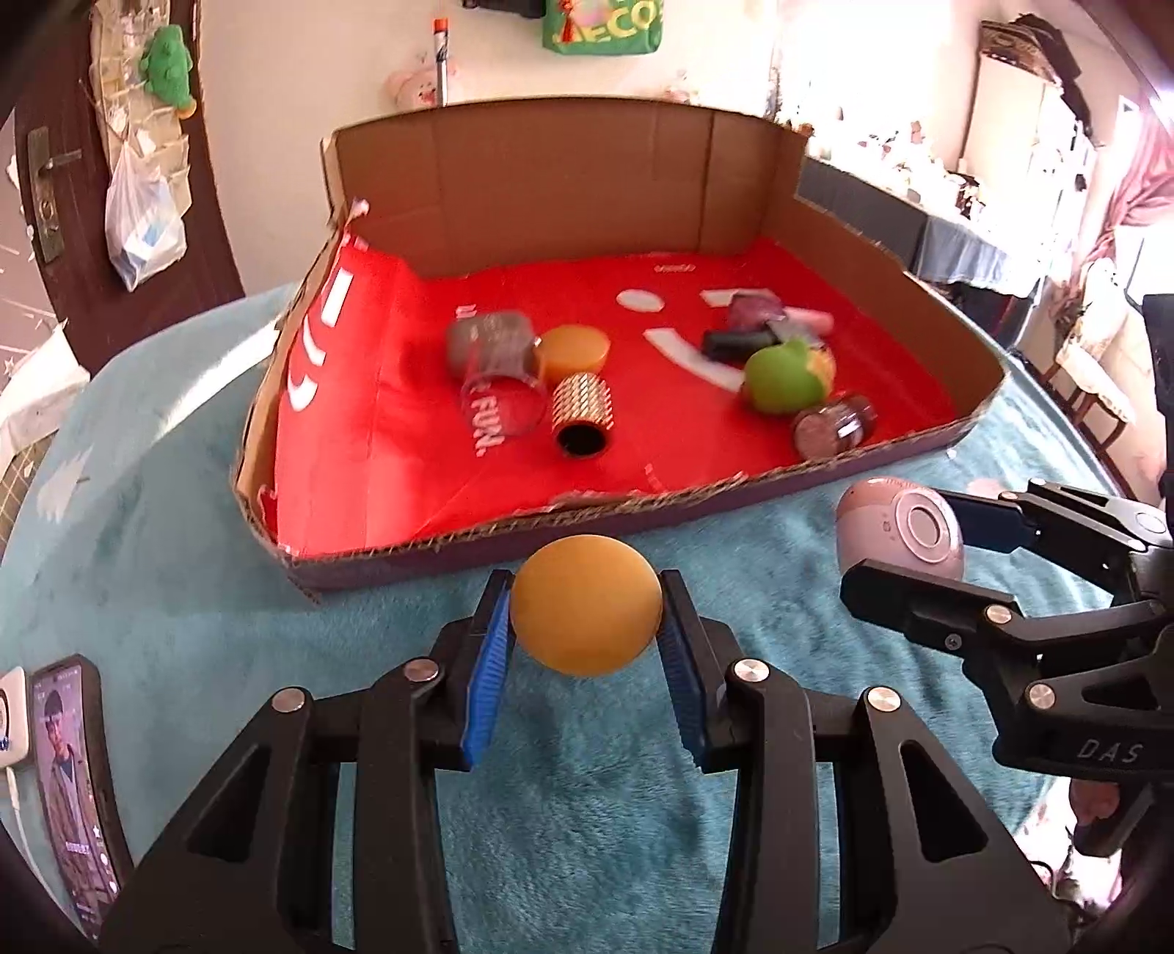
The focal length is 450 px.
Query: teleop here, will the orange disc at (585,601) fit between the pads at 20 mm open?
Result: No.
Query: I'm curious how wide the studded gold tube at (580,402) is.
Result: Around 24 mm.
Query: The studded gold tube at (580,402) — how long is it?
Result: Around 38 mm.
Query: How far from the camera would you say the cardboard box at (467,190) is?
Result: Around 275 mm.
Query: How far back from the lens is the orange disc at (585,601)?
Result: Around 104 mm.
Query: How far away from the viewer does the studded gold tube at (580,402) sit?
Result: Around 188 mm.
